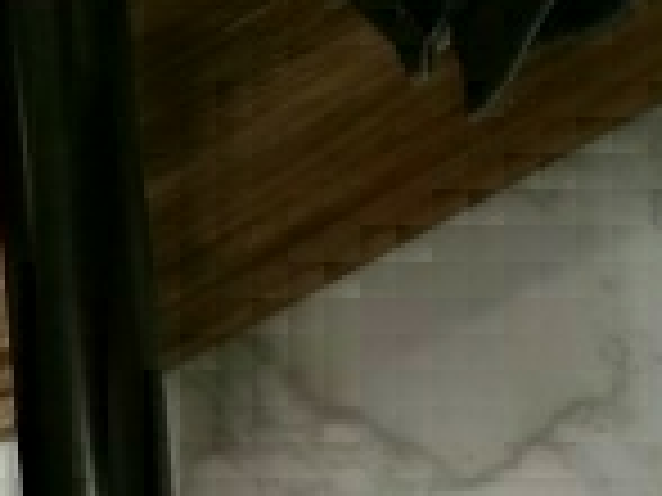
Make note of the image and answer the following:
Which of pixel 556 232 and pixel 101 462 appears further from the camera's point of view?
pixel 556 232

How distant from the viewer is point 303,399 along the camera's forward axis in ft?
0.89

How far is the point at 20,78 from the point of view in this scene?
0.642 feet

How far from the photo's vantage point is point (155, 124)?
0.877 feet

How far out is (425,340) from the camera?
27.1 cm

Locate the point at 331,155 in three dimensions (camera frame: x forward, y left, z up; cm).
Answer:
(26.5, 0.0, 1.7)

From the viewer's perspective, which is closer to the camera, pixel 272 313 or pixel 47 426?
pixel 47 426

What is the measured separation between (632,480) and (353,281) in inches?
2.51

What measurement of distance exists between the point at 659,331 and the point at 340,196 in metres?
0.07

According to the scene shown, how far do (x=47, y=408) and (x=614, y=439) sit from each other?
0.394 ft

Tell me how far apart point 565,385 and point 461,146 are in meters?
0.05

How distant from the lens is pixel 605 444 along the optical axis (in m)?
0.27

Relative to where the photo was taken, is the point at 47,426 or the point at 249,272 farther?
the point at 249,272

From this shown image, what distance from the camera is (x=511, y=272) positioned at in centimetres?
27.1

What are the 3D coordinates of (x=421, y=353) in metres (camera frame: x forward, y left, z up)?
(0.271, -0.017, -0.020)

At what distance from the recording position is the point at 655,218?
0.889 feet

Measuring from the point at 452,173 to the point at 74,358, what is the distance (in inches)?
3.98

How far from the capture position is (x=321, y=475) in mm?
268

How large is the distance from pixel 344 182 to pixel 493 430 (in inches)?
2.16

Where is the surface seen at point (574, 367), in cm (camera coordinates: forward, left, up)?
(26.8, -4.6, -2.3)

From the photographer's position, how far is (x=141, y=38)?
0.886 feet
